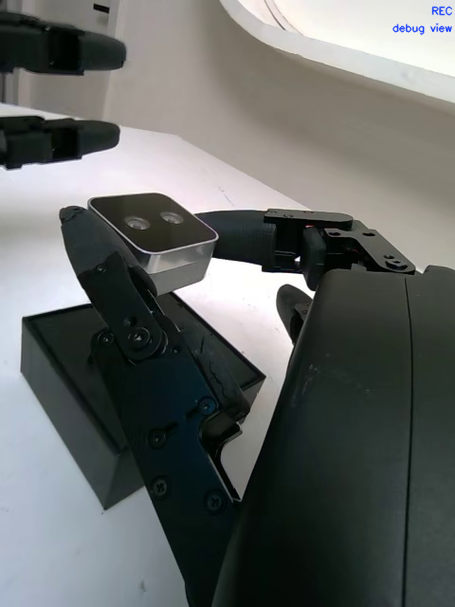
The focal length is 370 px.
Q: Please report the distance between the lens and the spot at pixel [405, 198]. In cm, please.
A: 60.0
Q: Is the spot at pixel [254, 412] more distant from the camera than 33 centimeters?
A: Nope
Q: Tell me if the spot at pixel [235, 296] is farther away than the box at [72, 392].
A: Yep
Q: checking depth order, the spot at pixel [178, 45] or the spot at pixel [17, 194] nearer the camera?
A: spot at pixel [17, 194]
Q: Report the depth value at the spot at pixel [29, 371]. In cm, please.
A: 17.6
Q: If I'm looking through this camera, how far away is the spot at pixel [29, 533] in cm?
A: 13.1
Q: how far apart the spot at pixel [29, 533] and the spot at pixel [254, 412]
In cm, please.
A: 12.2
